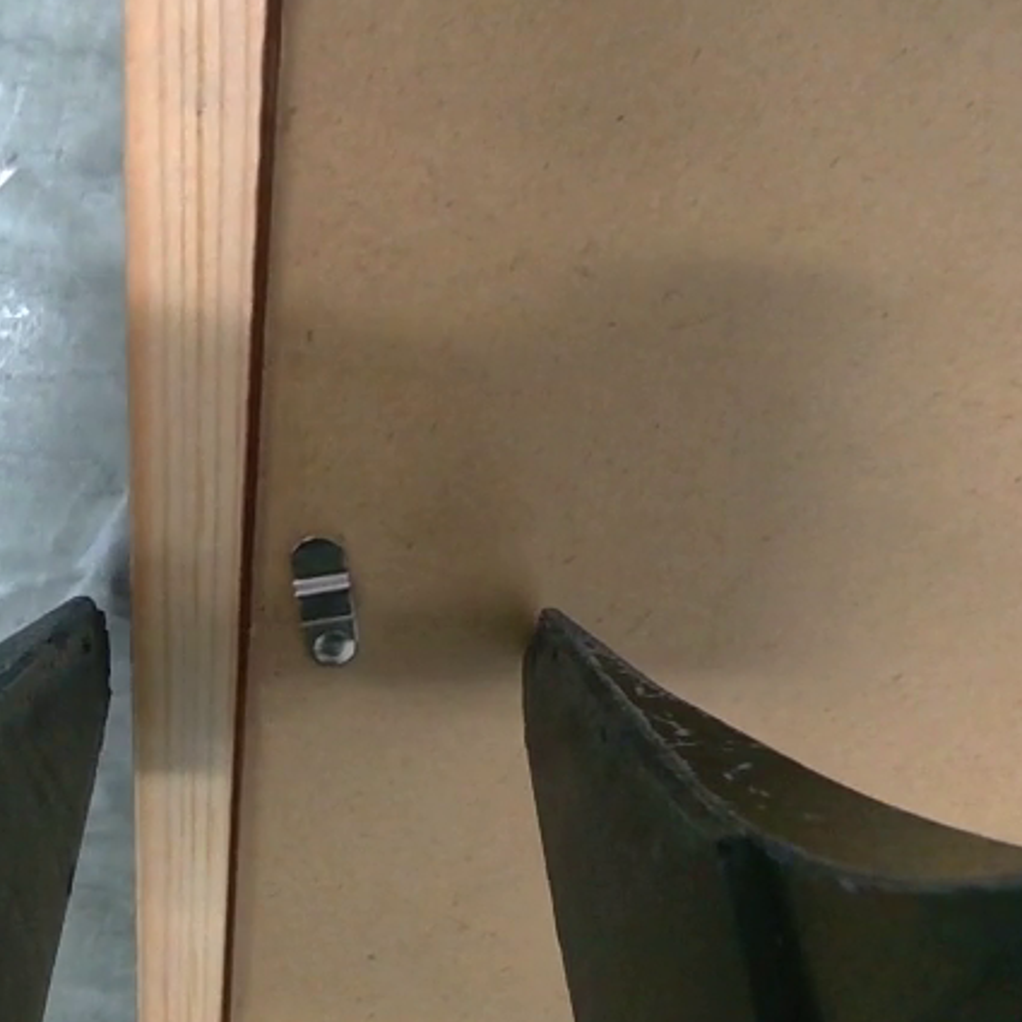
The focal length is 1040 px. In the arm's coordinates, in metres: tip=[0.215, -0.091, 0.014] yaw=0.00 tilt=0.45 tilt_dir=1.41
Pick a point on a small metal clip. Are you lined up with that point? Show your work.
Small metal clip: at (321, 580)
Where the gripper would land: (314, 615)
Gap right in the picture ≈ 0.001 m
Gap up in the picture ≈ 0.005 m
Picture right, in the arm's axes = (cos(yaw), sin(yaw)) = (cos(0.00), sin(0.00)) = (1.000, 0.000)
Picture up, in the arm's axes = (-sin(yaw), cos(yaw)) = (0.000, 1.000)
Move = gap right × picture right + gap up × picture up = 0.001 × (1.000, 0.000) + 0.005 × (0.000, 1.000) = (0.001, 0.005) m
Goal = tip + move = (0.215, -0.091) + (0.001, 0.005) = (0.216, -0.086) m
Length of the move = √(0.001² + 0.005²) = 0.005 m
Lined up (within 0.02 m)? 0.005 < 0.02, so yes
